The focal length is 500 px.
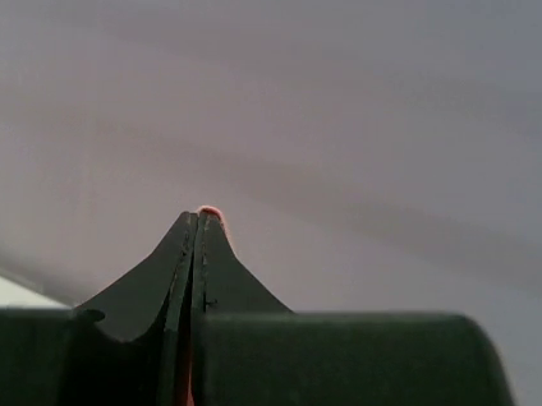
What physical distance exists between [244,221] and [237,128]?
0.492 feet

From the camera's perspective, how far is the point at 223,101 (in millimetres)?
743

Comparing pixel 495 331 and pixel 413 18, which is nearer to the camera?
pixel 413 18

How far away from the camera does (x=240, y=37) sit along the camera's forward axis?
704 millimetres

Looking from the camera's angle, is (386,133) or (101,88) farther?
(101,88)

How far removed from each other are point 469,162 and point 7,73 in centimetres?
76.9

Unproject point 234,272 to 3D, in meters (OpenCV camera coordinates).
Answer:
(-0.007, 0.014, 0.099)

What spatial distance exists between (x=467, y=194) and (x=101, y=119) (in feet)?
1.876

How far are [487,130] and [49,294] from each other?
2.732ft

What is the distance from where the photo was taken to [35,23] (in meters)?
0.789

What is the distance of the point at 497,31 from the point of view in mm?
617

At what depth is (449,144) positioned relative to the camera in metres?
0.676

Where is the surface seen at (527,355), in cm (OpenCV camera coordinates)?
(35.2, 21.0, 74.2)

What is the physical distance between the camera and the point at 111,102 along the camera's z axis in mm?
797

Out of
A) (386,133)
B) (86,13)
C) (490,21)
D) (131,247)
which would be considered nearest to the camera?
(490,21)

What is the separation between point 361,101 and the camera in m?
0.688

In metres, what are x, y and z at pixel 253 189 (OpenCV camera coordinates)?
(-0.028, -0.022, 0.776)

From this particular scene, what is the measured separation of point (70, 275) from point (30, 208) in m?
0.151

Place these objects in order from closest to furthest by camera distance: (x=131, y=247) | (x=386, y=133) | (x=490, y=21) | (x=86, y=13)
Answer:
(x=490, y=21) < (x=386, y=133) < (x=86, y=13) < (x=131, y=247)

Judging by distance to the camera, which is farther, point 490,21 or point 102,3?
point 102,3

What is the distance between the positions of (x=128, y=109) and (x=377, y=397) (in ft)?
2.671

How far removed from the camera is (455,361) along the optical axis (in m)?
0.034

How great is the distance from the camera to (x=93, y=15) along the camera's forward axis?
0.756 meters
